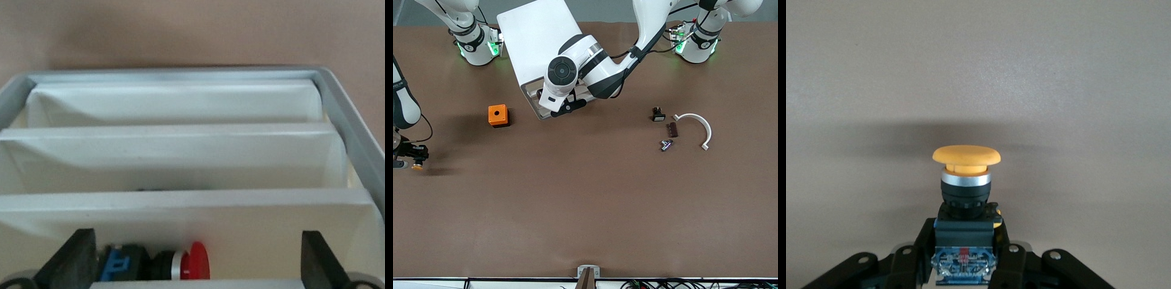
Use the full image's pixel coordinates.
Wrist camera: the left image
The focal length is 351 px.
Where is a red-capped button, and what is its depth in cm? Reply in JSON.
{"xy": [193, 263], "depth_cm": 21.1}
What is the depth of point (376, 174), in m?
0.210
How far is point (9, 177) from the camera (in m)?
0.258
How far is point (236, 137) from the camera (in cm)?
25.8
